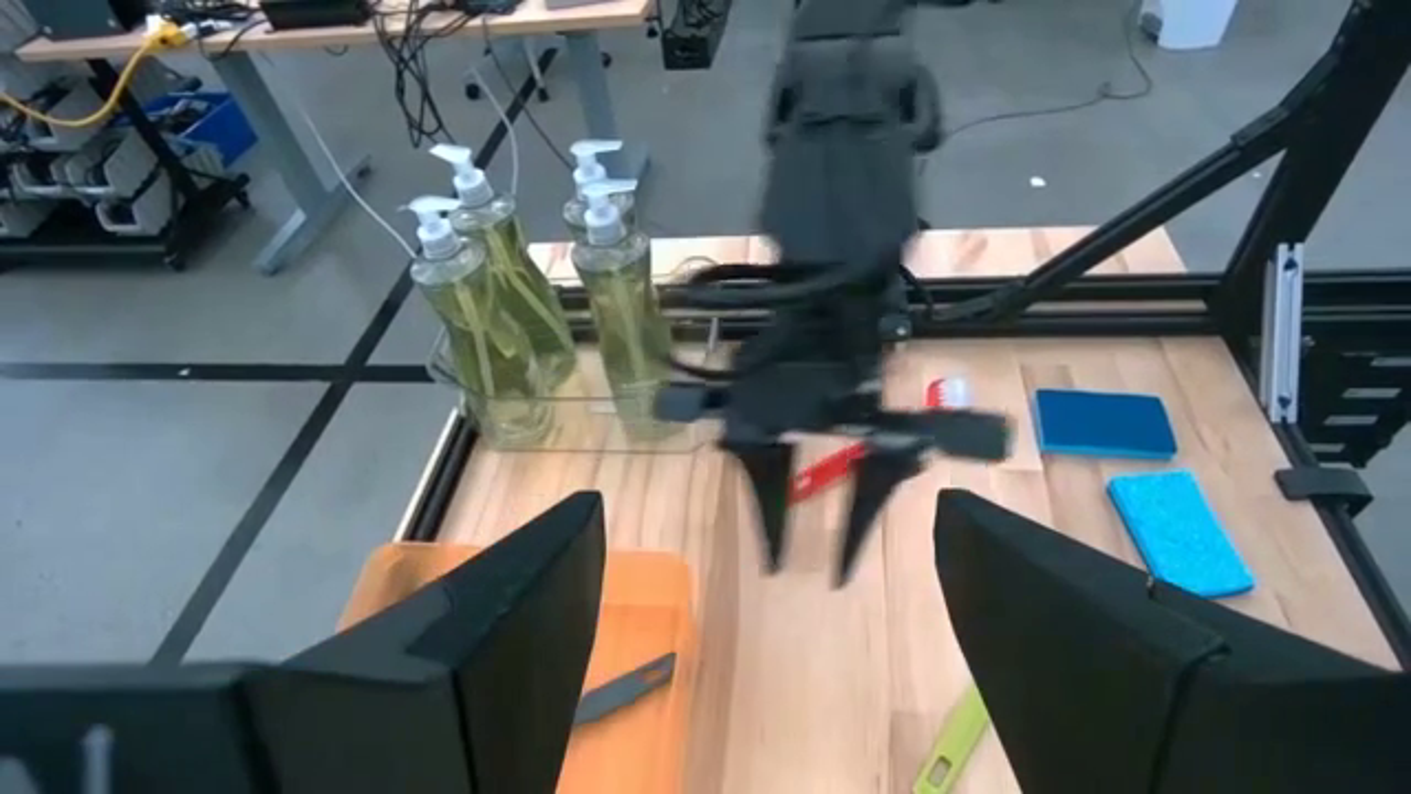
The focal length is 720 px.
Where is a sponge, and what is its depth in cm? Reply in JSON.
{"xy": [1094, 422], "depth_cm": 62.1}
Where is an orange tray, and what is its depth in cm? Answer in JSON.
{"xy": [625, 759], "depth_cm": 48.9}
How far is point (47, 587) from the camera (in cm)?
168.8
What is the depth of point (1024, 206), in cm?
230.8
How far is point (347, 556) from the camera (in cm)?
165.3
